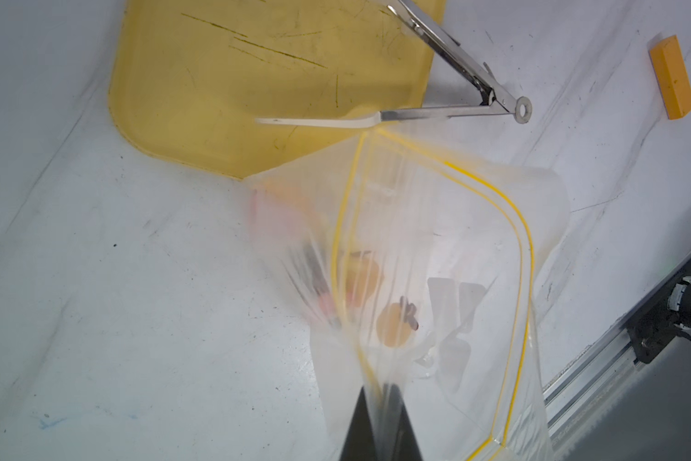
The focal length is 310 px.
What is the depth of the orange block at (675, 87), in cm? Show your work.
Real size: about 9.3 cm
Edges: (661, 39), (684, 116)
Size in pixels = sqrt((684 - 661)^2 + (116 - 39)^2) = 80 px
Distance = focal length * real size / size in pixels = 310 * 9.3 / 80 = 36.0 cm
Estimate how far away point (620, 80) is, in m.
0.363
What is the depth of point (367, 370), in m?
0.096
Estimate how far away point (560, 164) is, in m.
0.347
